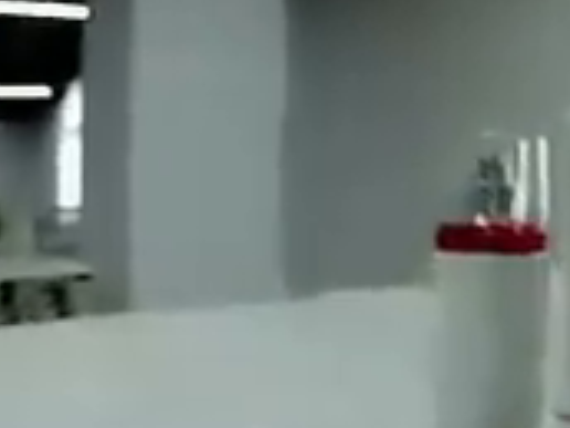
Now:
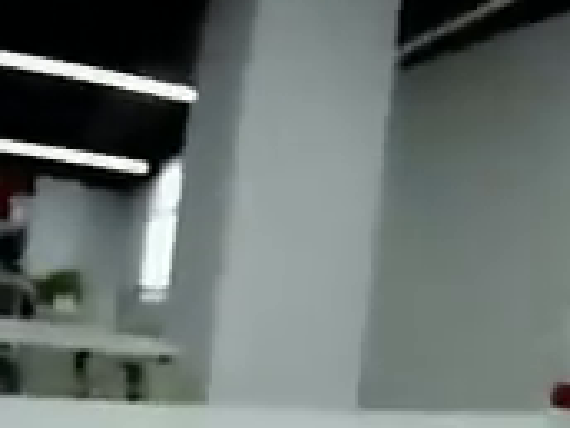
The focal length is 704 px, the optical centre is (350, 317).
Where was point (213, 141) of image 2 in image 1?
[112, 56]
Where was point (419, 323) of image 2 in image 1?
[338, 211]
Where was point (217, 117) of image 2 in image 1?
[112, 32]
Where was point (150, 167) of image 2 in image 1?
[53, 90]
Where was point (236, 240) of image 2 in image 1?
[144, 150]
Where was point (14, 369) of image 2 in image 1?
out of view
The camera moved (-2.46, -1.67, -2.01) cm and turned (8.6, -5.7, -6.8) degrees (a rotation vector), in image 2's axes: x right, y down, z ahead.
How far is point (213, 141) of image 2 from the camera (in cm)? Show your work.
Same point in image 1: (112, 56)
Lens distortion: too large to triangulate
Depth ~ 299.5 cm
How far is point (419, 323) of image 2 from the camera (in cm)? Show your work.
Same point in image 1: (338, 211)
Lens distortion: small
Corrected for the turn = (338, 211) rotated by (-8.6, 5.7, 6.8) degrees = (414, 321)
Disparity in x = 414 - 419 = -5 px, too small to triangulate
Depth ~ 385.5 cm
